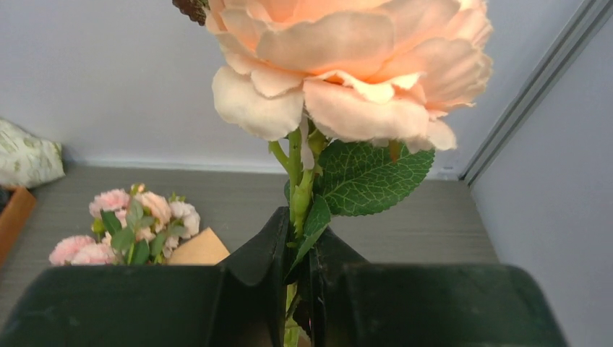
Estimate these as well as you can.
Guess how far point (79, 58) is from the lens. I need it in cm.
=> 52.9cm
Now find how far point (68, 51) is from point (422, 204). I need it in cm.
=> 73.4cm
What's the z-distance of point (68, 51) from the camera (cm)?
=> 51.9cm
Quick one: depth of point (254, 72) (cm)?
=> 7.4cm
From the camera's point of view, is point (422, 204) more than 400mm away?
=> Yes
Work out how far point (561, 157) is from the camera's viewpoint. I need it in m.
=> 0.516m
